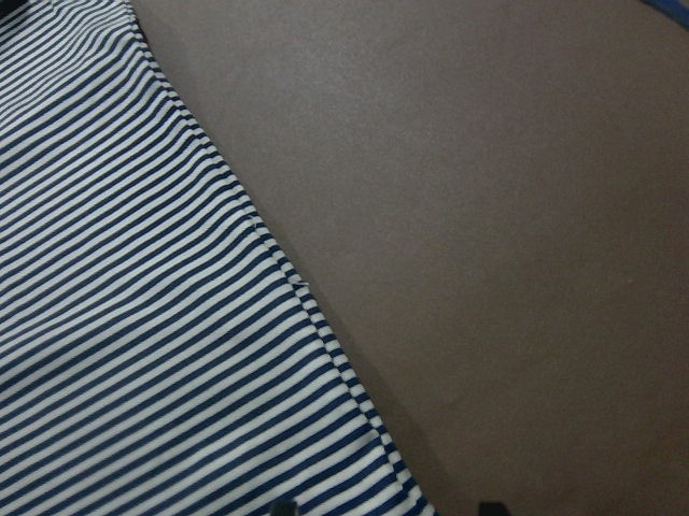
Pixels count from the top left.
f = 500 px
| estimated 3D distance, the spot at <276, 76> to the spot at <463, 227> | 11.5 centimeters |
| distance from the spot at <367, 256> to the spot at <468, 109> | 7.6 centimeters |
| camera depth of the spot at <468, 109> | 21.0 centimeters |
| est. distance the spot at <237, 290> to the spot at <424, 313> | 7.5 centimeters |
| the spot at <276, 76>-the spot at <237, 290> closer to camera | The spot at <237, 290> |
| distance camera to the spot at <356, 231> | 20.5 centimeters |
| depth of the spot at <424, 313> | 18.9 centimeters |
